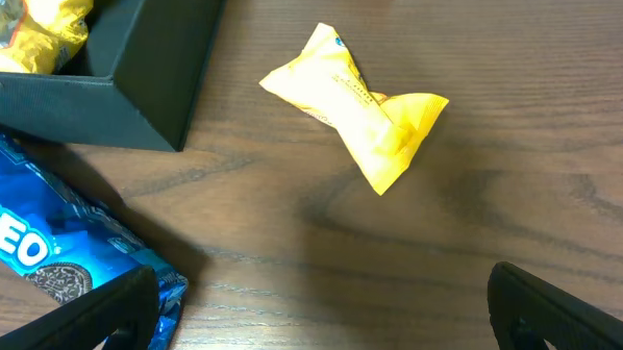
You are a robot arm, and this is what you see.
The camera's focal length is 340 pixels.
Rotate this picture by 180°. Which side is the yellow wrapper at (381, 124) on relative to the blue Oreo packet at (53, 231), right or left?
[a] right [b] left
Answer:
[b] left
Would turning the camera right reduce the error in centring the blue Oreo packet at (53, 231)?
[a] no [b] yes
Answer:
[a] no
